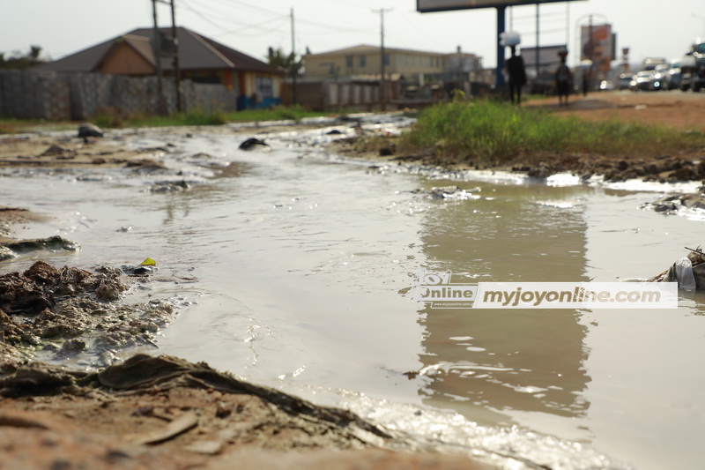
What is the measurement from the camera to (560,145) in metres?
8.74

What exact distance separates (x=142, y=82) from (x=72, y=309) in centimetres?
2773

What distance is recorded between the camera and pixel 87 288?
125 inches

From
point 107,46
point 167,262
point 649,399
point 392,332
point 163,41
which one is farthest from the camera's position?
point 107,46

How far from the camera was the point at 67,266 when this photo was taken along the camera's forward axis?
3443 mm

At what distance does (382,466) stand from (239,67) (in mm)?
37590

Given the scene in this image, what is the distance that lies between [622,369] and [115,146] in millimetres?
12078

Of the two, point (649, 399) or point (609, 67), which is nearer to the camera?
point (649, 399)

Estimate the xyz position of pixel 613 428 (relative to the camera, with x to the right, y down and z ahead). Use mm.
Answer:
(718, 531, 1877)

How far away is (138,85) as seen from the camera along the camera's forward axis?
28312mm

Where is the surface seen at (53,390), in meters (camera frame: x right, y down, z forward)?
(-0.86, 0.45, 1.96)

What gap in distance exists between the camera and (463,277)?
3.43m

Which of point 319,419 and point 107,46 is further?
point 107,46

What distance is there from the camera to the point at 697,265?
3.10 m

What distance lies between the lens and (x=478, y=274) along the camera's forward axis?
3.47m

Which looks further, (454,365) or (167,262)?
(167,262)

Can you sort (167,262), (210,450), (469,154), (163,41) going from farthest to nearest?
1. (163,41)
2. (469,154)
3. (167,262)
4. (210,450)

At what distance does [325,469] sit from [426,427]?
1.43 feet

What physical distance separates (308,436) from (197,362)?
1.94 feet

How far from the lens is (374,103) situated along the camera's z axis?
34.2 m

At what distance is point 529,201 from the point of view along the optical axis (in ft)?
19.5

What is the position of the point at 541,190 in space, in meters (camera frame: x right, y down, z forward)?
(1.84, -0.43, 6.64)

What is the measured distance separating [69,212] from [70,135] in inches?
463
